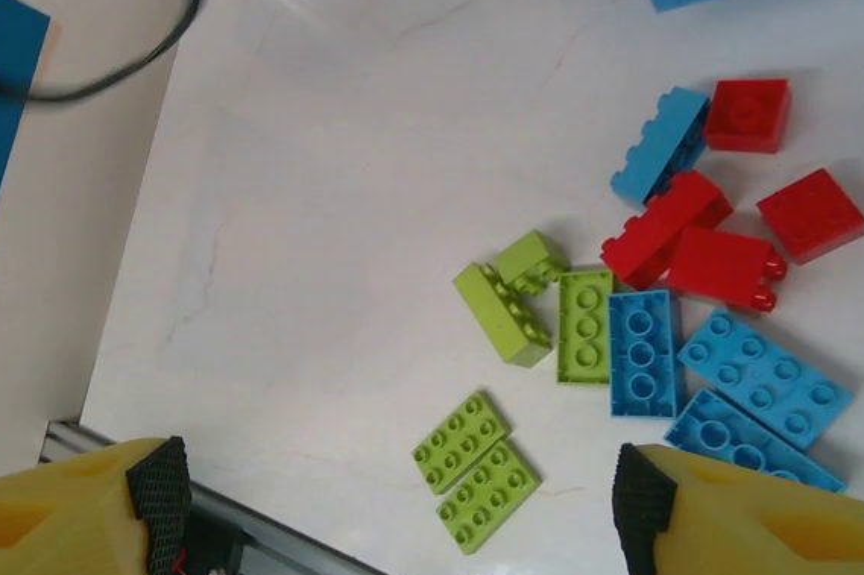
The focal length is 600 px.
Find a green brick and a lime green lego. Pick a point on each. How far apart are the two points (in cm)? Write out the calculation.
Green brick: at (476, 425), depth ≈ 36.2 cm
Lime green lego: at (503, 478), depth ≈ 34.2 cm
Difference across the image ≈ 2.9 cm
Depth difference = 36.2 − 34.2 = 2.0 cm
Straight-line distance = √(difference across the image² + depth difference²) = √(2.9² + 2.0²) = 3.5 cm
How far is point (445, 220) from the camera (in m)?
0.43
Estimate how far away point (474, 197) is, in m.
0.42
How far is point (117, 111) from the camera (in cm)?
80.4
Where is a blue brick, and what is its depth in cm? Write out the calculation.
Pixel: (793, 398)
Edge pixels: (743, 407), (784, 350)
Size in pixels = √((784 − 743)² + (407 − 350)²) = 70 px
Physical size ≈ 3.1 cm
Depth = focal length × physical size / size in pixels = 600 × 3.1 / 70 = 26.6 cm
